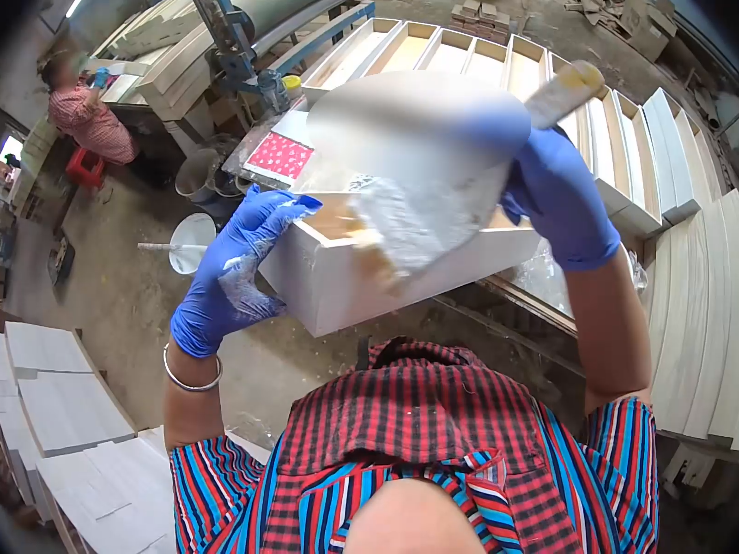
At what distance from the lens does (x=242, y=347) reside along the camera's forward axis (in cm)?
121.3

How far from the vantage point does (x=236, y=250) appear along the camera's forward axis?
0.197 meters

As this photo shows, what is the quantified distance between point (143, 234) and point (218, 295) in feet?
6.652

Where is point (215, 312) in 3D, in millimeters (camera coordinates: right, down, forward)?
(-125, 28, 205)

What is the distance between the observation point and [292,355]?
126.8cm

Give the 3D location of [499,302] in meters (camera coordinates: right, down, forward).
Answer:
(0.541, 0.099, 1.094)

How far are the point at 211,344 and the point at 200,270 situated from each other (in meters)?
0.068

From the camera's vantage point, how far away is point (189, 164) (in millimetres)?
1237

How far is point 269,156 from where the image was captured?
788mm

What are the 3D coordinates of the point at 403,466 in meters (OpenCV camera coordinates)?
(0.026, 0.144, 0.180)

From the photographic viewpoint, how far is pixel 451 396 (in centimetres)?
23.7

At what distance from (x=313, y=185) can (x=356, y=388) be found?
24.09 inches

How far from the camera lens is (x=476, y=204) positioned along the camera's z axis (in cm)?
16.8

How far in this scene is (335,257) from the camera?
0.184 meters

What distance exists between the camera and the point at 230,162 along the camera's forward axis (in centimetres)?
80.6
